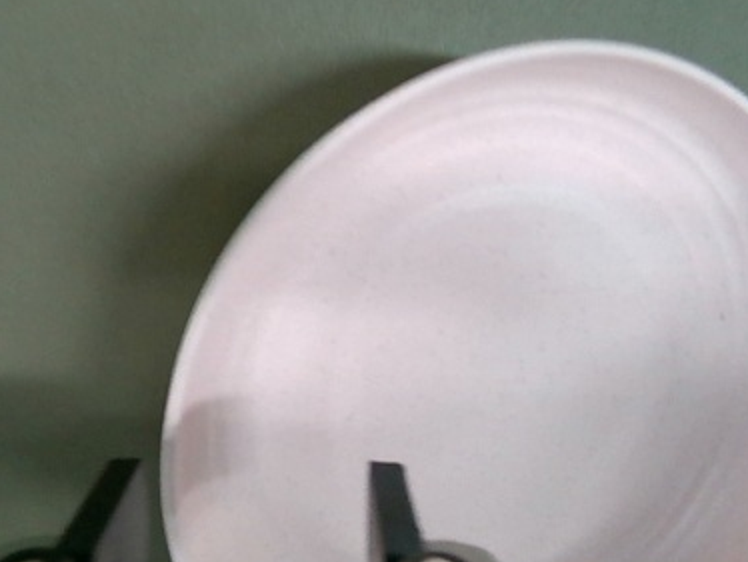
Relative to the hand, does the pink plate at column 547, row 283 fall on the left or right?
Right
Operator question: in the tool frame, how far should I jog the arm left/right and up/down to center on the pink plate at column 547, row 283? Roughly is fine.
Right 8 centimeters; up 5 centimeters
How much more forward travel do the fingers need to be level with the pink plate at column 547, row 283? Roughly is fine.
Around 5 centimeters
